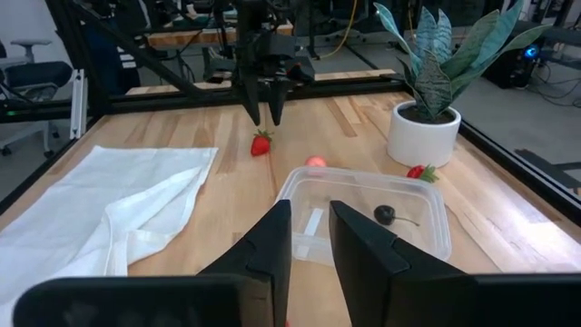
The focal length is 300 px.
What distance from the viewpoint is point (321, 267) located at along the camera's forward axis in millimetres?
312

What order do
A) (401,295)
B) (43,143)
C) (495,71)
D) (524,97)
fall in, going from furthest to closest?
(495,71) > (524,97) > (43,143) > (401,295)

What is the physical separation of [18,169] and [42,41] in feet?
3.599

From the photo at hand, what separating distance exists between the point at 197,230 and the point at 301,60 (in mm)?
311

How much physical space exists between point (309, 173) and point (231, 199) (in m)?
0.118

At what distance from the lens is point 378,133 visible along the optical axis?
55.6 cm

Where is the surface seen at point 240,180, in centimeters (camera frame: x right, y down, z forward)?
(-7.4, 2.6, 44.9)

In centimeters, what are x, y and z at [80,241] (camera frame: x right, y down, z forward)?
(-24.8, 9.3, 34.7)

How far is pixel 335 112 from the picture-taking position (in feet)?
2.123

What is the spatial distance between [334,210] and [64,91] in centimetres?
281.5

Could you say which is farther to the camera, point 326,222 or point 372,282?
point 326,222

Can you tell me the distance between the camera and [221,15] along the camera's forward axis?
0.459m

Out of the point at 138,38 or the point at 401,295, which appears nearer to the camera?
the point at 401,295

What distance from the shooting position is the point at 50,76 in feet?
7.133

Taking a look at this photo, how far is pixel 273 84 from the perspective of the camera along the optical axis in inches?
18.54

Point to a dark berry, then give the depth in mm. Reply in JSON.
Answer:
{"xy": [386, 215], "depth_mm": 346}

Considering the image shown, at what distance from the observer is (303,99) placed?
0.713 metres

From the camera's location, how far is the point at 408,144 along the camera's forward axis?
0.449 m
